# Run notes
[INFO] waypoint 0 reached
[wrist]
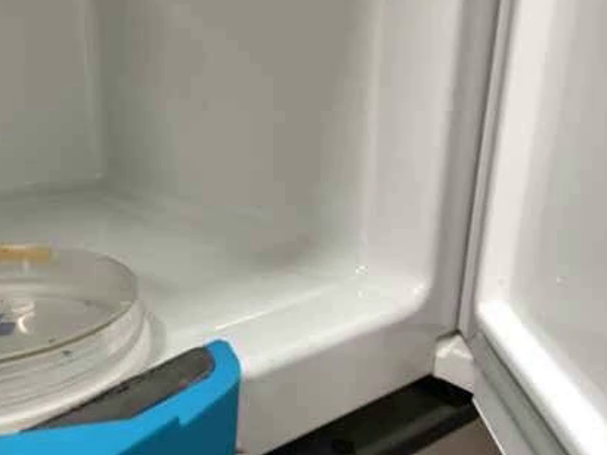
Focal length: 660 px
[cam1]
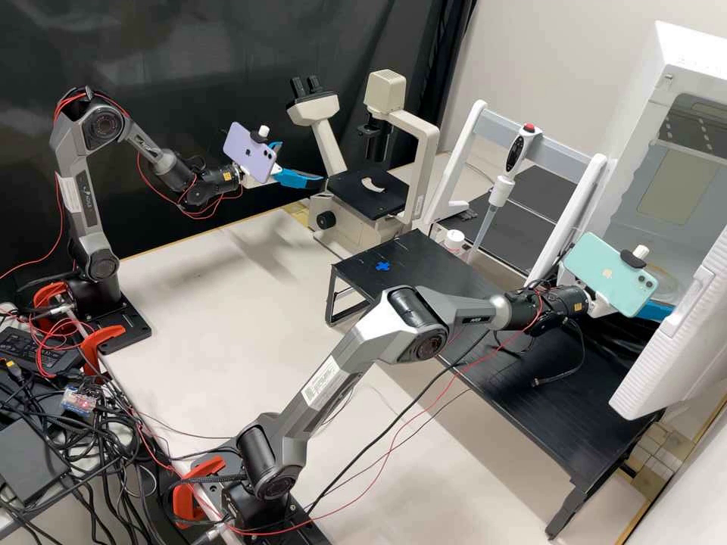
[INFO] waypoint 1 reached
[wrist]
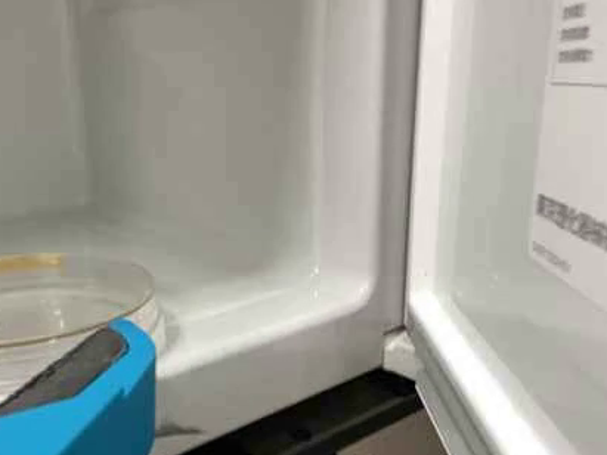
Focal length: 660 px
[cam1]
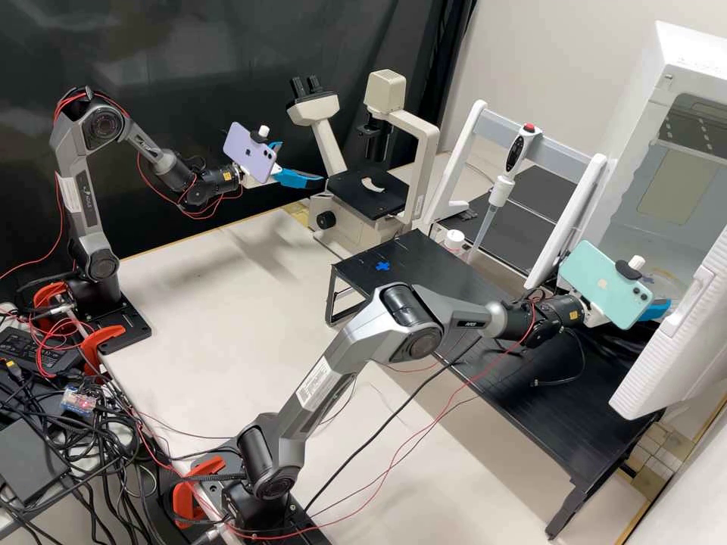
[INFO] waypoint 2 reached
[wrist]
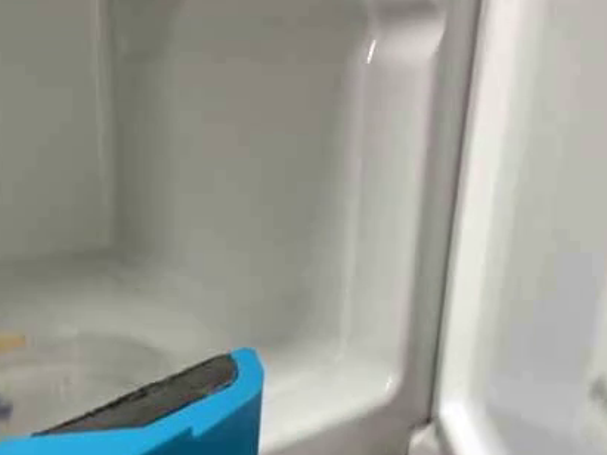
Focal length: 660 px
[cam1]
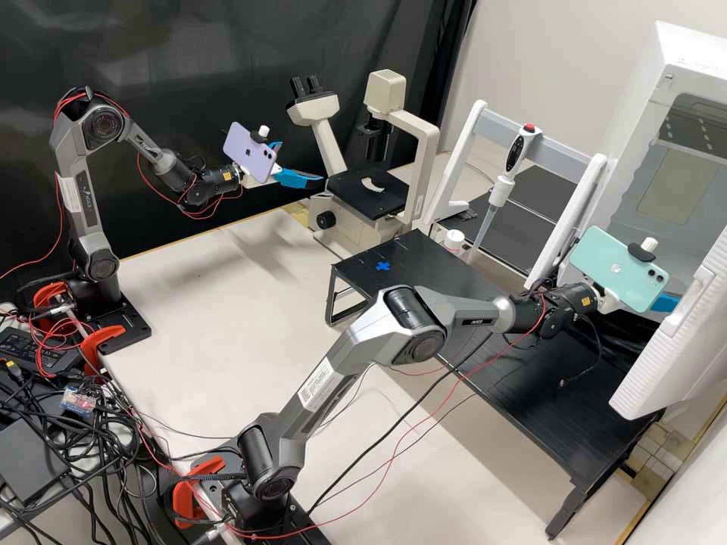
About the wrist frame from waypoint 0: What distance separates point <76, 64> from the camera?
Depth: 38.5 cm.

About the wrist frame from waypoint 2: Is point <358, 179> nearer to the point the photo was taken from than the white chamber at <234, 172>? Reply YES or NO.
YES.

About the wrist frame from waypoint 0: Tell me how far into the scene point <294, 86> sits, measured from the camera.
It's roughly 27.9 cm from the lens.

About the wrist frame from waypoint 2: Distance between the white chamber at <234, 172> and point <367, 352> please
Around 11.2 cm.

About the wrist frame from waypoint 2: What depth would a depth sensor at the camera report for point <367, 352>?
That's 27.0 cm.

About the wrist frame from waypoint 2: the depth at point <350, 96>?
The depth is 26.1 cm.

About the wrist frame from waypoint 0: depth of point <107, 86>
It's 39.0 cm away.

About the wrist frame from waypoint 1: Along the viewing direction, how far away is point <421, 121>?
About 22.3 cm.

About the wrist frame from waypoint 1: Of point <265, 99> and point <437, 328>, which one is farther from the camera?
Probably point <265, 99>.

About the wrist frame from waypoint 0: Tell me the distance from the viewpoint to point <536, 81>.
The depth is 19.6 cm.

